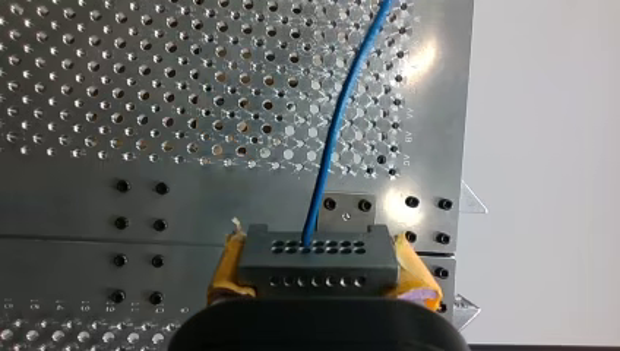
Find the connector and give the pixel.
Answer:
(319, 259)

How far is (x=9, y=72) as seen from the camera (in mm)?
349

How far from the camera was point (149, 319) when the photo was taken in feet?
1.202

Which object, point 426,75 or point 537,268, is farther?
point 537,268

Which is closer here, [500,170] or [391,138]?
[391,138]

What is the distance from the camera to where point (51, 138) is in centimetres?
35.4

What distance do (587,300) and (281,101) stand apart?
0.375 m

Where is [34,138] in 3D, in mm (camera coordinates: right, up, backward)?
(-222, 40, -354)

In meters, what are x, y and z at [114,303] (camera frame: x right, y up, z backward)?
(-0.162, -0.095, -0.363)

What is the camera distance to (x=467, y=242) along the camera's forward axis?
1.487 ft

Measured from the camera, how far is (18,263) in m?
0.356

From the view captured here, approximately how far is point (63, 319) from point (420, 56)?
369mm

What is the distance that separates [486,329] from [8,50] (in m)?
0.500

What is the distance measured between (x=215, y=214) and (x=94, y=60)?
15.6 centimetres

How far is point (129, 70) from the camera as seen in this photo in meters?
0.357

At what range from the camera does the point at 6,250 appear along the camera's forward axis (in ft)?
1.163

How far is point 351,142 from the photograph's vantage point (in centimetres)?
37.6
